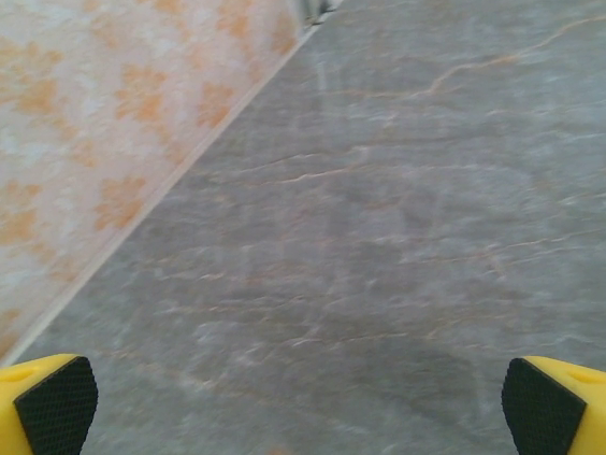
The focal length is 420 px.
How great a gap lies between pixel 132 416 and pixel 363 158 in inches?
8.07

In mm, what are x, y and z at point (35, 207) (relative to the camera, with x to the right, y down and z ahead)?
(-192, -15, 298)

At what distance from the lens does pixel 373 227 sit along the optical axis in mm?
249

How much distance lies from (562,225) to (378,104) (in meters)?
0.16

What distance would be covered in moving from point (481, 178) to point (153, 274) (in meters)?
0.21

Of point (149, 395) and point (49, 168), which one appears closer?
point (149, 395)

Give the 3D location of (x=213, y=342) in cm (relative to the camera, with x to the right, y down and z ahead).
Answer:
(-4.8, 6.1, 22.4)

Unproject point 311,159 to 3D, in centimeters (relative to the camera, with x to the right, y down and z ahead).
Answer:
(0.6, -4.8, 30.1)

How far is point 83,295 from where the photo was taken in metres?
0.27

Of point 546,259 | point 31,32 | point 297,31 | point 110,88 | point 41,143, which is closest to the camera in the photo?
point 546,259

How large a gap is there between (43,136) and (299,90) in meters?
0.20

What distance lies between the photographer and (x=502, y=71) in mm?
314

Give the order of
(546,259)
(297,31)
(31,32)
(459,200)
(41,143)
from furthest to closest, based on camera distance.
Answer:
1. (297,31)
2. (41,143)
3. (31,32)
4. (459,200)
5. (546,259)

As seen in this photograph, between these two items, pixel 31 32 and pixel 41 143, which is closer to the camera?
pixel 31 32

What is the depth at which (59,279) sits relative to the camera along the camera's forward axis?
32.6 centimetres

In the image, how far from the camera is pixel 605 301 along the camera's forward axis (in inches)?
7.53

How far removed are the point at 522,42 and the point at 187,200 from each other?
11.33 inches

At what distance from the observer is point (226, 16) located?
415 millimetres

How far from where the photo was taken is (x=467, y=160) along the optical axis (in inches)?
10.42

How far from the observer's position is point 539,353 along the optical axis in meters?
0.18

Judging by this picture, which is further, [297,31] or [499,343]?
[297,31]

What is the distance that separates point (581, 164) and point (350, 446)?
0.20 meters

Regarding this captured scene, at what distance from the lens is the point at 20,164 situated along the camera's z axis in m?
0.28
